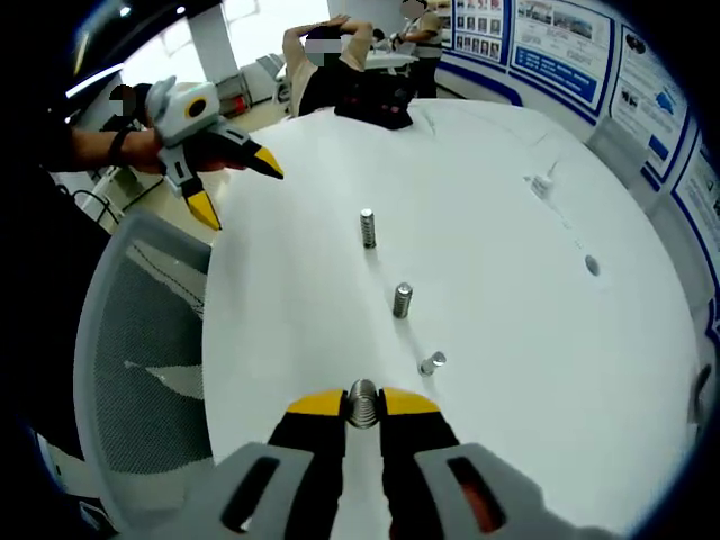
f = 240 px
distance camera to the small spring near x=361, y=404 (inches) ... 4.0
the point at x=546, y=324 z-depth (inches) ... 8.8
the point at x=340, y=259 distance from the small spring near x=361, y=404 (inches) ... 8.3
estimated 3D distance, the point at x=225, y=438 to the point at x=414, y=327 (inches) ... 9.9
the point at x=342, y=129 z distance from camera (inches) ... 19.1
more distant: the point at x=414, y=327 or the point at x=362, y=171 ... point at x=362, y=171
